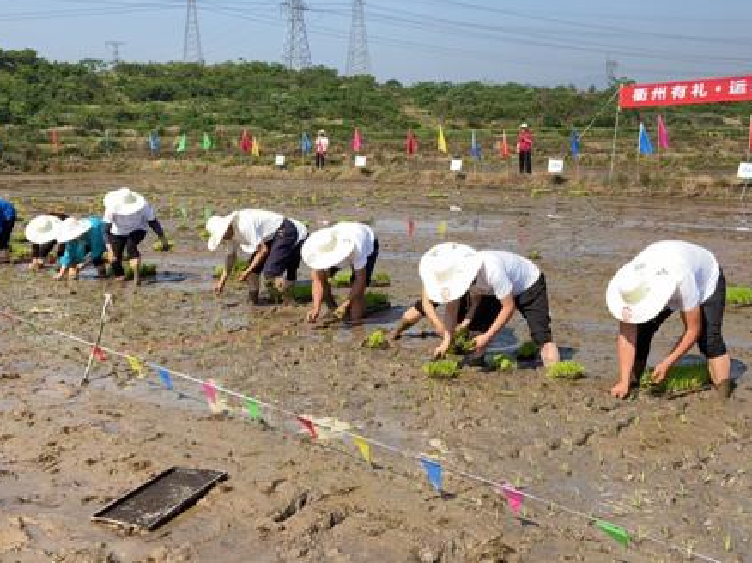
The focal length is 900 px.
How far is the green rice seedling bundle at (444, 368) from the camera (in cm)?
801.6
